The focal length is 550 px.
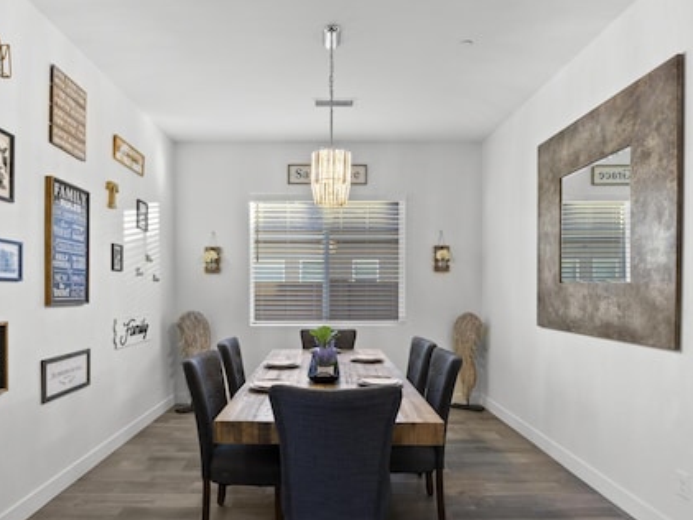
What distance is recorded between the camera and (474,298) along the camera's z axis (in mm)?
6118

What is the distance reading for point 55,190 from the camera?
328cm

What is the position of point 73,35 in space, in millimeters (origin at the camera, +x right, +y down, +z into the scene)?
(-1729, -1414, 3524)

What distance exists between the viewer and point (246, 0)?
10.3 ft

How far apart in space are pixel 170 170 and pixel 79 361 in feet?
9.16

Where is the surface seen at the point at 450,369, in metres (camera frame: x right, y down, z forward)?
(0.56, 0.59, 2.99)

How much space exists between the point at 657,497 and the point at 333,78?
3416 millimetres

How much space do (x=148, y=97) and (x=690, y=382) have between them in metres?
4.32

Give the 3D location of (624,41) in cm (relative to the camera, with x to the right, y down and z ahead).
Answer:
(162, -126, 338)

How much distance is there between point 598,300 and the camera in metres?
3.54

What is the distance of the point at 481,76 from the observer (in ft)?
14.2

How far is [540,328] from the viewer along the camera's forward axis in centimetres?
452

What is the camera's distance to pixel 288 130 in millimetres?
5665

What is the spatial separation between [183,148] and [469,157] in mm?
3132

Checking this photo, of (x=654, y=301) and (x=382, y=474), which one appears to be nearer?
(x=382, y=474)

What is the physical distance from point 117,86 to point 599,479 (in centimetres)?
446

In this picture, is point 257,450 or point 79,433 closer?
point 257,450

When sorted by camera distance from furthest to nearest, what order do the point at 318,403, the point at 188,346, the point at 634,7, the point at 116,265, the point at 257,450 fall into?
the point at 188,346
the point at 116,265
the point at 634,7
the point at 257,450
the point at 318,403

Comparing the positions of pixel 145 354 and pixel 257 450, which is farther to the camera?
pixel 145 354

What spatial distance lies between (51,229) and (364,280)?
3504 mm

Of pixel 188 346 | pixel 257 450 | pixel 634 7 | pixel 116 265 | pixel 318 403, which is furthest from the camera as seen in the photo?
pixel 188 346

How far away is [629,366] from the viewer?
10.5 feet

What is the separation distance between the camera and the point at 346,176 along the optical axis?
385 cm
